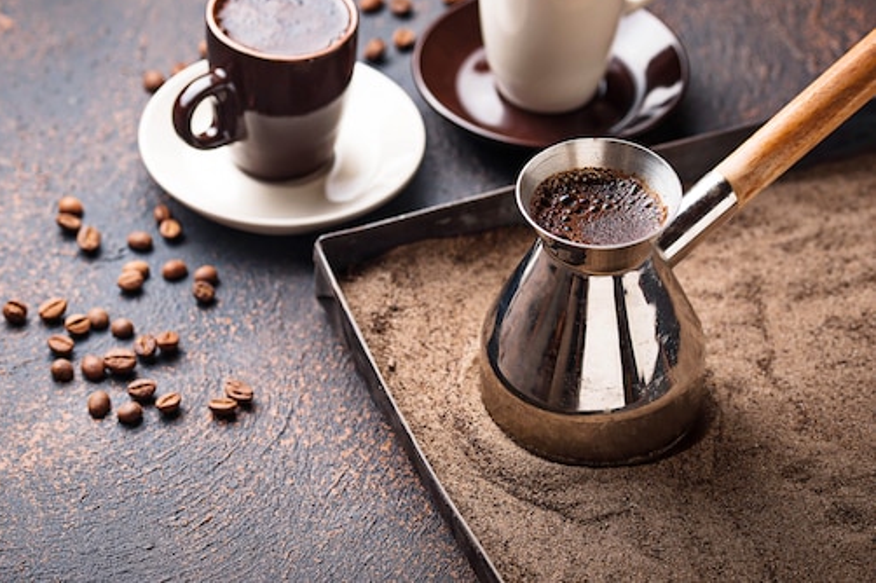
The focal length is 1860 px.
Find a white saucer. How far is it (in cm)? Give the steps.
Position in the image: (299, 201)
Edge pixels: (149, 170), (421, 152)
Apparent span = sqrt((421 - 149)**2 + (170 - 152)**2) = 273 px
Physical span ~ 11.5 cm
Distance = focal length * physical span / apparent span = 1860 * 11.5 / 273 = 78.4 cm
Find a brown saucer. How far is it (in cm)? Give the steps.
Position in the image: (501, 121)
Edge pixels: (414, 79), (683, 86)
Apparent span = sqrt((683 - 414)**2 + (86 - 79)**2) = 269 px
Physical span ~ 12.0 cm
Distance = focal length * physical span / apparent span = 1860 * 12.0 / 269 = 83.0 cm
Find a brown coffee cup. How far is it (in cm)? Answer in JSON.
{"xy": [273, 72], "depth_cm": 73.8}
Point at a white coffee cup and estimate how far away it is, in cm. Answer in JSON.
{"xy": [559, 0], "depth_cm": 77.0}
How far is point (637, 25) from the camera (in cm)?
85.2
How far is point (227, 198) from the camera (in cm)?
77.7
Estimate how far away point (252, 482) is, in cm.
68.8
